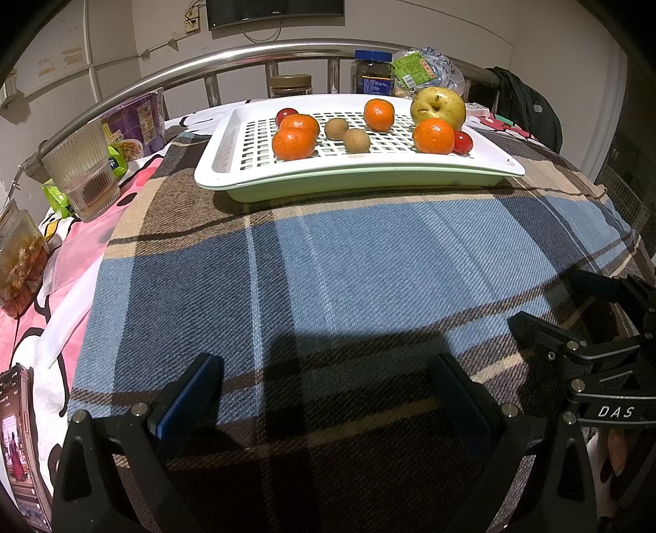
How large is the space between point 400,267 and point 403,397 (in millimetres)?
76

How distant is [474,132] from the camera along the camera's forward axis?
0.776 feet

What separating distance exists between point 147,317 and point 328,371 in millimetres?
110

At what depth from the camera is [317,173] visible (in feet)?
0.500

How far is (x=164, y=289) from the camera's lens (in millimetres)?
134

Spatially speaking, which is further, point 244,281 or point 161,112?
point 161,112

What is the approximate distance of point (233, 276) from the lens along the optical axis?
0.142 meters

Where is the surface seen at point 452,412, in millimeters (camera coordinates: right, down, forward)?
(49, 49, 77)

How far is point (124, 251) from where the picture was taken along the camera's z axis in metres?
0.146

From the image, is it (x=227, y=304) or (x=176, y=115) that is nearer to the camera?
(x=227, y=304)

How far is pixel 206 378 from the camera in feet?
0.295

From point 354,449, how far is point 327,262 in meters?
0.101

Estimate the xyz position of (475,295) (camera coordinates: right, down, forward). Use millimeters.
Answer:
(92, 8, 133)

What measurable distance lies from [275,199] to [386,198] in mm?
87

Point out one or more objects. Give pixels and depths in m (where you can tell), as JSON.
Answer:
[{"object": "white slotted tray", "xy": [222, 164], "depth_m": 0.184}, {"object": "ribbed glass", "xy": [84, 176]}, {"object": "food jar", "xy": [19, 267]}, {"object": "phone", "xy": [21, 451]}, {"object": "metal rail", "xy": [205, 60]}, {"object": "yellow pear", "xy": [438, 108], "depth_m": 0.215}]

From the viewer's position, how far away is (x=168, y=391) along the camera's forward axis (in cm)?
7.1

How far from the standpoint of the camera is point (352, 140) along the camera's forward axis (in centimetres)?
19.9

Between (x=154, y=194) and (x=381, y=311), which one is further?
(x=154, y=194)
